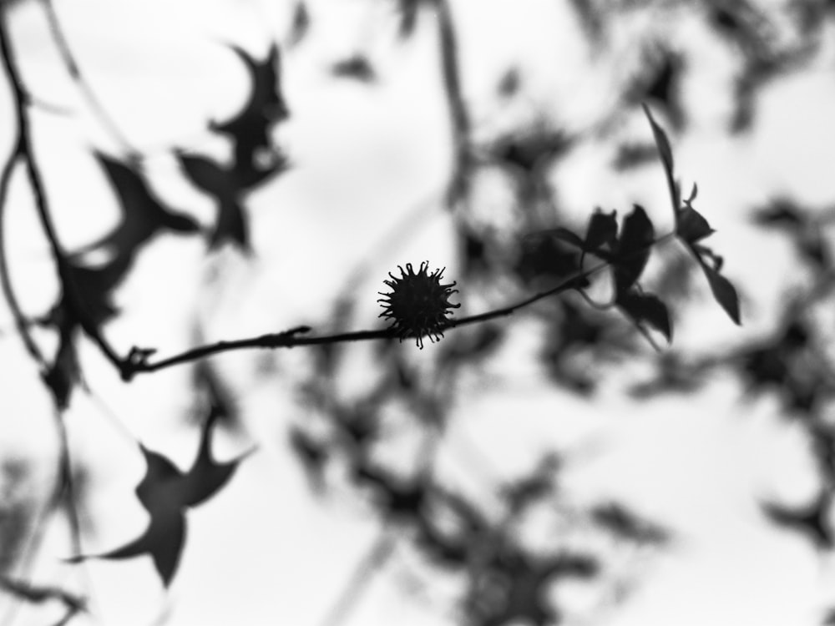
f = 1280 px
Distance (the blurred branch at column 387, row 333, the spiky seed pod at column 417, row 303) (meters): 0.023
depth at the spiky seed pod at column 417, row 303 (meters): 0.491
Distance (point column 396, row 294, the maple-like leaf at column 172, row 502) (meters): 0.139
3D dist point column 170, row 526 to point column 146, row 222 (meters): 0.211
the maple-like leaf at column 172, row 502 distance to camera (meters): 0.545
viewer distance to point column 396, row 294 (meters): 0.496
